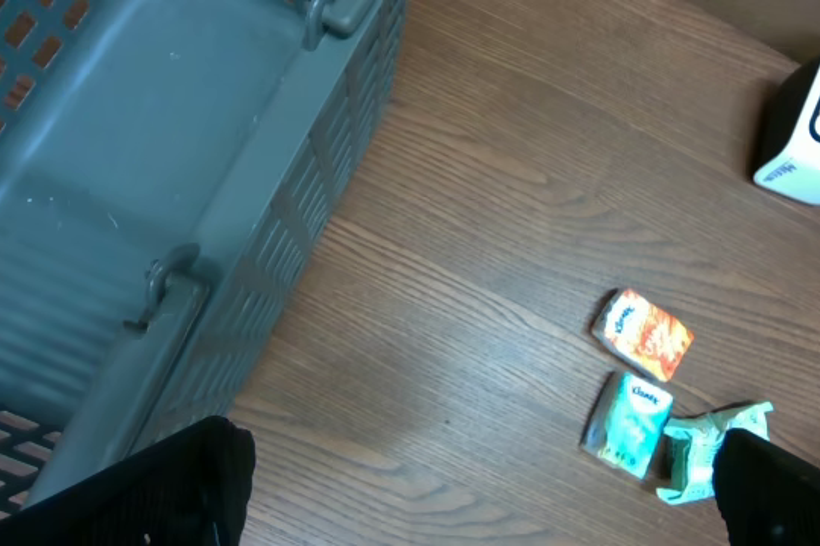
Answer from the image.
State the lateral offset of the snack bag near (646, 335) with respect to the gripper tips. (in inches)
right by 5.6
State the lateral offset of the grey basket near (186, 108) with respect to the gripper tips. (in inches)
left by 9.3
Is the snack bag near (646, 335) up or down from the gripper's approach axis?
down
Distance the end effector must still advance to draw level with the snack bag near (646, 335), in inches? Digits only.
11.2
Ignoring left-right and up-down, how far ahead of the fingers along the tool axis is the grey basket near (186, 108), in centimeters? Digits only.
34.1
